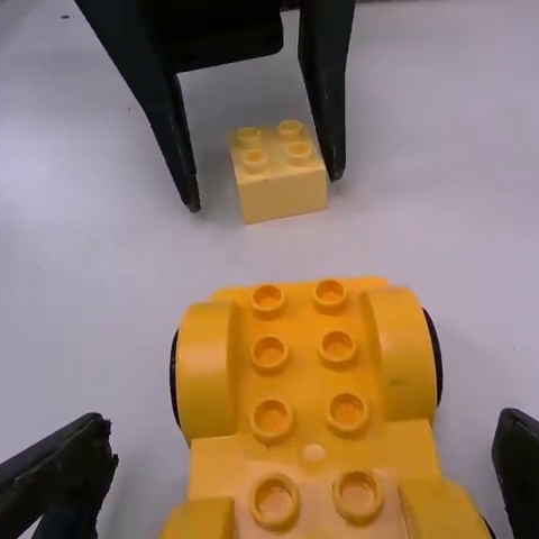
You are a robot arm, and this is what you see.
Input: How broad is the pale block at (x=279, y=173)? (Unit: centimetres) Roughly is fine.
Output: 3 cm
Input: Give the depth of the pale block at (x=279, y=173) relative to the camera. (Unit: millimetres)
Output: 155 mm
